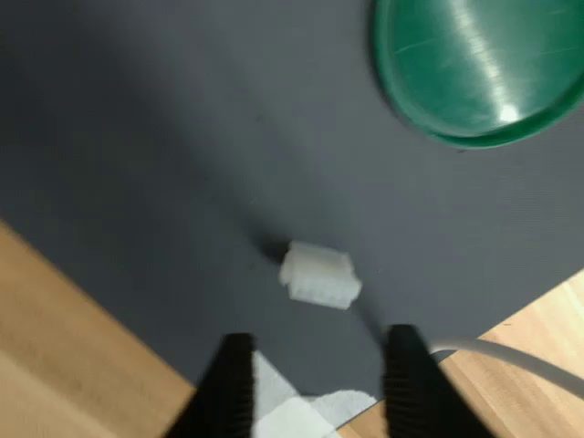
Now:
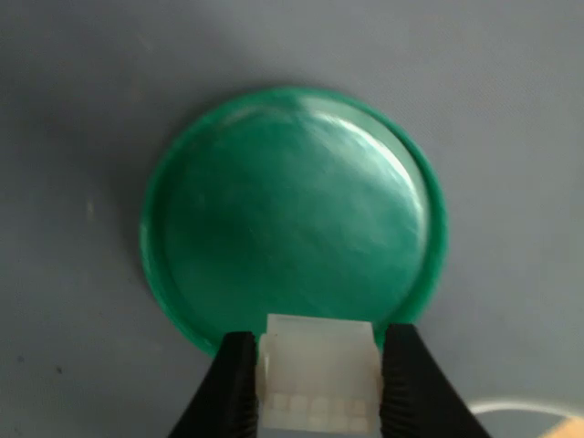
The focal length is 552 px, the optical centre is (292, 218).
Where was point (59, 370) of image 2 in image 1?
[261, 123]
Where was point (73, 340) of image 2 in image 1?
[283, 93]
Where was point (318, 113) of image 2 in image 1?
out of view
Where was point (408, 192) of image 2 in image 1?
out of view
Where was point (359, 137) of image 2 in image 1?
out of view
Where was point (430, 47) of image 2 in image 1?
out of view
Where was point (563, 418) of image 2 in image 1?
out of view
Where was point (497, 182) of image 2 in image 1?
out of view
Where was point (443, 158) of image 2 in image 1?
out of view
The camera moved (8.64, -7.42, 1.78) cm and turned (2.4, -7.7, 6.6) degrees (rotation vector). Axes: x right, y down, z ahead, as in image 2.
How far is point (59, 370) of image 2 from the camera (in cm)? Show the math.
Same point in image 1: (261, 123)
Lens distortion: small
Without the rotation = (261, 123) rotated by (-2.4, 7.7, -6.6) degrees = (326, 147)
Shift in x = 326 - 59 = 267 px
Pixels from centre = 326 - 292 = 34 px
Depth = (focal length * move right - pixels from centre * move ahead) / shift = (552 * 8.64 - 34 * 1.78) / 267 = (4769.28 - 60.52) / 267 = 4708.76 / 267 = 17.6 cm
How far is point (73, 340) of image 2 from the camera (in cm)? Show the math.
Same point in image 1: (283, 93)
Lens distortion: small
Without the rotation = (283, 93) rotated by (-2.4, 7.7, -6.6) degrees = (344, 114)
Shift in x = 344 - 73 = 271 px
Pixels from centre = 344 - 292 = 52 px
Depth = (focal length * move right - pixels from centre * move ahead) / shift = (552 * 8.64 - 52 * 1.78) / 271 = (4769.28 - 92.56) / 271 = 4676.72 / 271 = 17.3 cm
